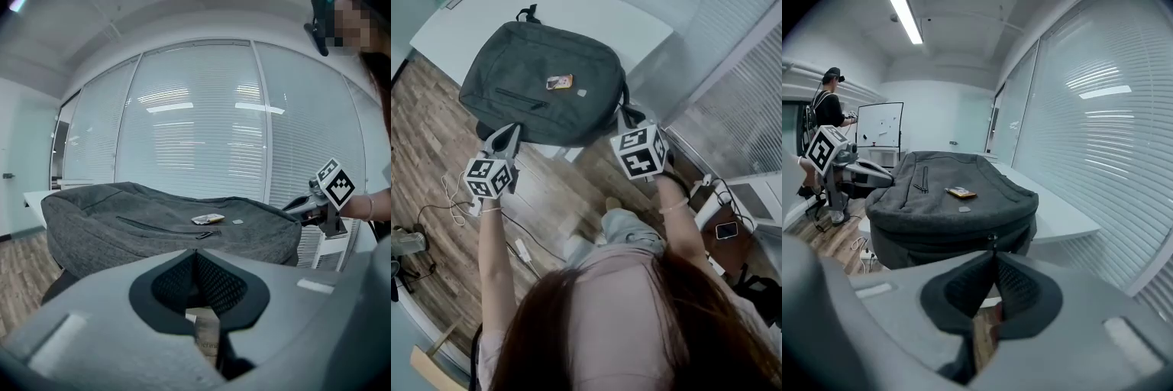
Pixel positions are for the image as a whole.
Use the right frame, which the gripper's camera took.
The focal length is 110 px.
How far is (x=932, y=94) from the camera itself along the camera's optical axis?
2255 millimetres

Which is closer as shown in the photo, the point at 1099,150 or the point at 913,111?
the point at 1099,150

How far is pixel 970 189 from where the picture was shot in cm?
28.8

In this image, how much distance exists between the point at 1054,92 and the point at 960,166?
0.774 meters

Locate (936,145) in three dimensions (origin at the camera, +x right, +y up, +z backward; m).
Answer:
(-1.068, 1.261, -2.794)

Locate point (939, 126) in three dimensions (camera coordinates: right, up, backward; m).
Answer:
(-0.981, 1.695, -2.604)

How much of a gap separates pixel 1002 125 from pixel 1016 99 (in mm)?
453

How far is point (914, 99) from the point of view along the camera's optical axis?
225.4cm

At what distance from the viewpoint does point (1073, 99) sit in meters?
0.355

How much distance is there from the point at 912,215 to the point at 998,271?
9.8 centimetres

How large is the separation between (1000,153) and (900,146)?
2.126 metres

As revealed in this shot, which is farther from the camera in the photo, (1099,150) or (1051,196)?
(1051,196)

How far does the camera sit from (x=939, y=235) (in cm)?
11.0

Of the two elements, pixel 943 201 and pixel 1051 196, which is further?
pixel 1051 196

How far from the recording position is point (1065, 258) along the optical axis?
0.378 metres

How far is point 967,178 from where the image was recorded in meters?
0.344

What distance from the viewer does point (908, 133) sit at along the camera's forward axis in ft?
8.508

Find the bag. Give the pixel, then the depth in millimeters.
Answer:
(954, 199), 236 millimeters
